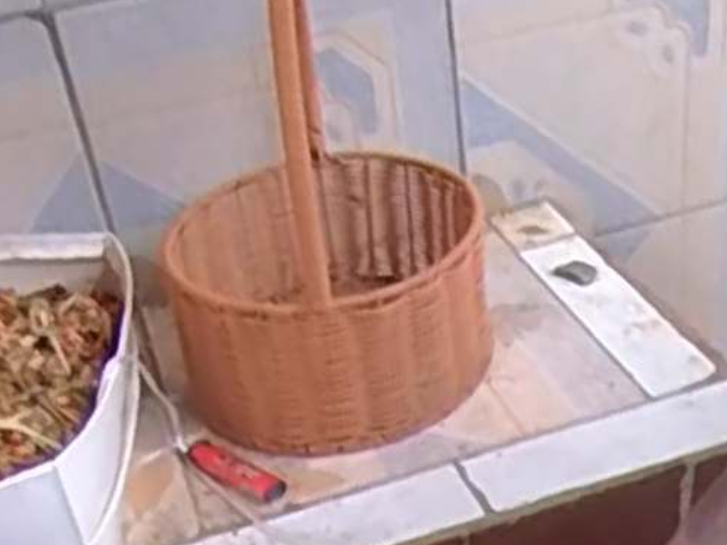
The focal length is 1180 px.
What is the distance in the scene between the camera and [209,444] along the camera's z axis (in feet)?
2.603

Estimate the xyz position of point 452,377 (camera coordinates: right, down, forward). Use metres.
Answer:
(0.060, 0.071, 0.790)

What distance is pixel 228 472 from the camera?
763 millimetres

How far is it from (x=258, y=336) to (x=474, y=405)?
0.166 meters

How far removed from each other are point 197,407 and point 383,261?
212mm

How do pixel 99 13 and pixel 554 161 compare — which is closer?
pixel 99 13

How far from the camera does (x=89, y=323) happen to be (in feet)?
2.682

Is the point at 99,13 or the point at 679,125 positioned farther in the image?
the point at 679,125

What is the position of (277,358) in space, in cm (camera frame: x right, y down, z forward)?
(-5.5, 5.5, 74.8)

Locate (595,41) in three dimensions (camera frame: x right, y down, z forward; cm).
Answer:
(19.3, -19.1, 99.1)

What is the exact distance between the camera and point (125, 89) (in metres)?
0.894

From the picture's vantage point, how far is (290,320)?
73.0cm

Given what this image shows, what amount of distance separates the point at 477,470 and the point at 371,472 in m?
0.069

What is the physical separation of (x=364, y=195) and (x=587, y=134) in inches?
9.10

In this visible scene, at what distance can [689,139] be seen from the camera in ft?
3.507

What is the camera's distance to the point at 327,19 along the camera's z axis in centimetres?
92.0

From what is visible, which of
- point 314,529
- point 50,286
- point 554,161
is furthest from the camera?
point 554,161

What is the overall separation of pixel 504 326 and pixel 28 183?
37.9cm

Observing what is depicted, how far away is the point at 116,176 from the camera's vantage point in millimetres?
932

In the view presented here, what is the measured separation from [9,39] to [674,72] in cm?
55.0

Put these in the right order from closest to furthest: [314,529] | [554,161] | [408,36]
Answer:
[314,529] → [408,36] → [554,161]

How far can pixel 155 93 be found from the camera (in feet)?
2.967

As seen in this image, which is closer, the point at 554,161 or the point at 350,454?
the point at 350,454
